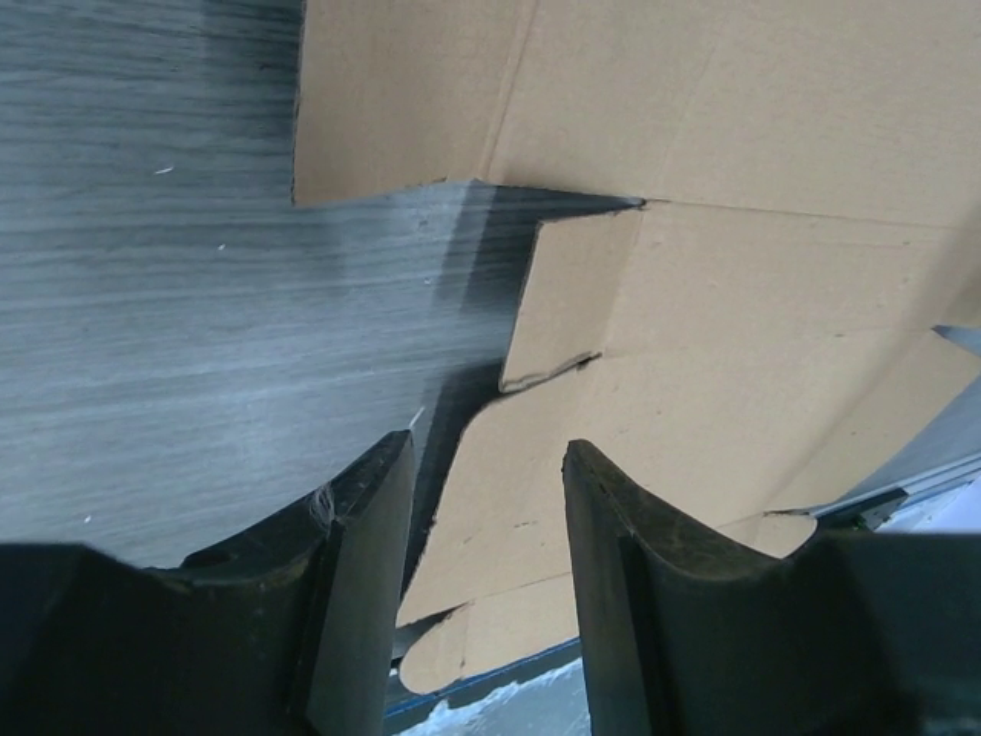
Measured along the approach axis, the fingertips are short of the compact brown cardboard box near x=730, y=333 by 4 in.
Compared with the jaws, the compact brown cardboard box is off to the right.
